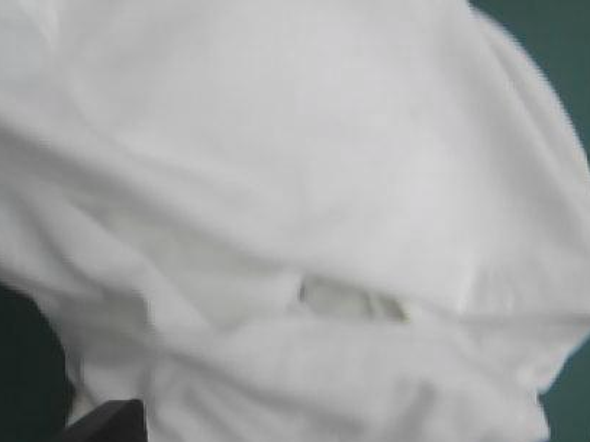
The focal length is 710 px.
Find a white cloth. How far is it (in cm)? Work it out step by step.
Position in the image: (419, 271)
Edges: (67, 368), (471, 9)
Apparent size = √((471 − 67)² + (368 − 9)²) = 540 px
Physical size ≈ 21.6 cm
Distance from the camera = focal length × physical size / apparent size = 710 × 21.6 / 540 = 28.4 cm
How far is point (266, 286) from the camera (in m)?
0.271
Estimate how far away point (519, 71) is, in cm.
30.2
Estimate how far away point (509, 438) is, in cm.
29.5
